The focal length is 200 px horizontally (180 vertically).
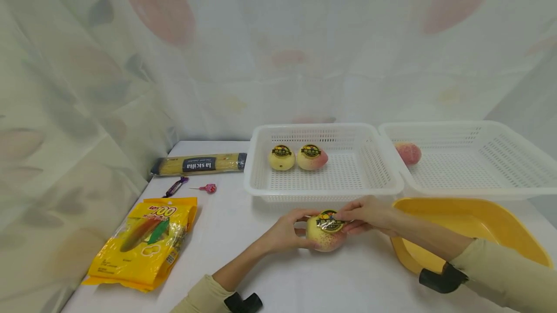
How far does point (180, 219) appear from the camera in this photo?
44.9 centimetres

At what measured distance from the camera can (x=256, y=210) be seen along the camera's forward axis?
516mm

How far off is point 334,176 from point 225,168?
319 mm

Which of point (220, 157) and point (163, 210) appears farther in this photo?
point (220, 157)

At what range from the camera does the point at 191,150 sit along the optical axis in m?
1.566

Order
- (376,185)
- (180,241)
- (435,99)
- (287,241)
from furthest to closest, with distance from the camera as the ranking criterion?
1. (435,99)
2. (376,185)
3. (180,241)
4. (287,241)

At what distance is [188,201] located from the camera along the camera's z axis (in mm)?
495

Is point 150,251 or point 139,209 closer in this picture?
point 150,251

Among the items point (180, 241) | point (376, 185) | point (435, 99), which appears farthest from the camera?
point (435, 99)

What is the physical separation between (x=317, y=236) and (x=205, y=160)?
1.325ft

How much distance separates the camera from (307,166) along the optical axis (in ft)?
1.846

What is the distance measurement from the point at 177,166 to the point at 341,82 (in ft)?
1.773

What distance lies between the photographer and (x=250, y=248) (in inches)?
14.45

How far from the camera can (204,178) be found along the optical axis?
23.92 inches

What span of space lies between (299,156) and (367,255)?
0.977 ft

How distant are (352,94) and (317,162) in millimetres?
237

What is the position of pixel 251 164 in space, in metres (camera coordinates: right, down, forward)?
(-0.080, 0.022, 0.497)

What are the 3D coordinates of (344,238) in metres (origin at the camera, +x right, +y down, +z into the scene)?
(0.121, 0.184, 0.411)

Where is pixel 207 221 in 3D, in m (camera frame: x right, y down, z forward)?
(-0.188, 0.179, 0.502)

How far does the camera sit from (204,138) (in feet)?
2.531

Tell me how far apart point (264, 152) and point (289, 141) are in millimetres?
87

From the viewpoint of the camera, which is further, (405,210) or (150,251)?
(405,210)

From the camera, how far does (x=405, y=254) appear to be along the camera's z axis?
41.6 cm
